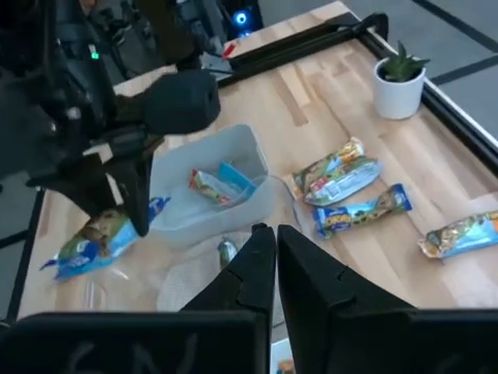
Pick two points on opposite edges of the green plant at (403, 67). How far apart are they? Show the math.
True span ≈ 5.1 cm
Opposite edges: (389, 57), (416, 76)
Span in the image = √((416 − 389)² + (76 − 57)²) = 33 px
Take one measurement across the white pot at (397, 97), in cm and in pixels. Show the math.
True span ≈ 7.0 cm
Opposite edges: (375, 87), (420, 93)
Span in the image = √((420 − 375)² + (93 − 87)²) = 45 px
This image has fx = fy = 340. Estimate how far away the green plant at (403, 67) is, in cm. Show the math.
Depth = focal length × true span ÷ span in the image = 340 × 5.1 ÷ 33 = 52.5 cm
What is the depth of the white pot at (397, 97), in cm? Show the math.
Depth = focal length × true span ÷ span in the image = 340 × 7.0 ÷ 45 = 52.9 cm
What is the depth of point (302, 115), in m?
0.627
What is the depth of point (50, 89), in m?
0.199
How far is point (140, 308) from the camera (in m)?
0.469
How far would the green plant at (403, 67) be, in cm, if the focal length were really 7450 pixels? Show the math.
Depth = focal length × true span ÷ span in the image = 7450 × 5.1 ÷ 33 = 1151.4 cm
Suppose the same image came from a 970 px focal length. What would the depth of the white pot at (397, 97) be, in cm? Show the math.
Depth = focal length × true span ÷ span in the image = 970 × 7.0 ÷ 45 = 150.9 cm
